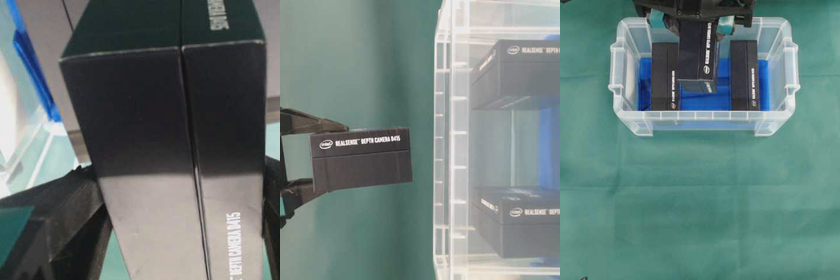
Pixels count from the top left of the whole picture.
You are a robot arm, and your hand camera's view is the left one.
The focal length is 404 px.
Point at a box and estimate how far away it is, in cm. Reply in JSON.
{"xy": [177, 158], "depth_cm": 12.0}
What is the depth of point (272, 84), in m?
0.314
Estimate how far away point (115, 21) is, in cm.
11.5
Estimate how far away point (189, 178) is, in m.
0.125
